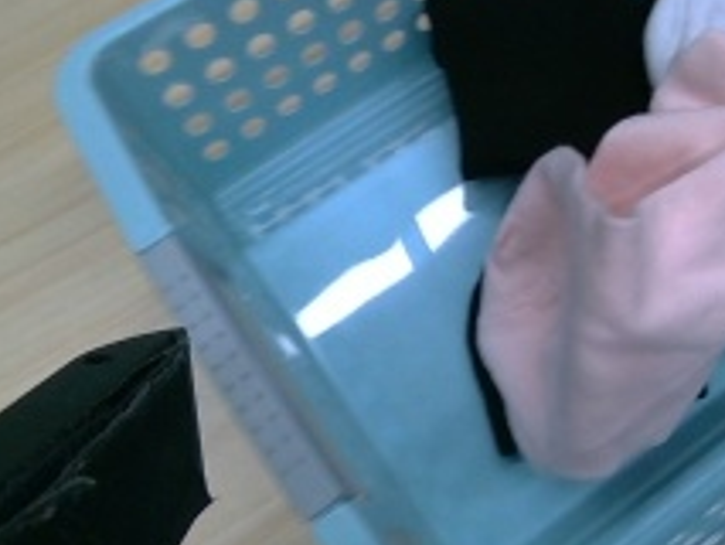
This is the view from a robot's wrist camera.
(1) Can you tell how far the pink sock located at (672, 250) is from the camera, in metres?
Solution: It's 0.176 m away.
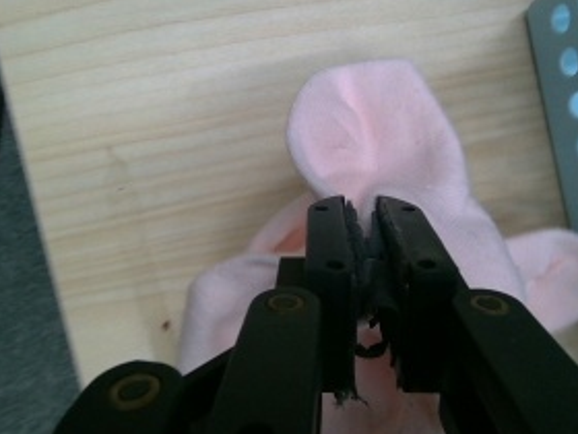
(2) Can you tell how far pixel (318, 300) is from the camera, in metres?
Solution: It's 0.075 m away.
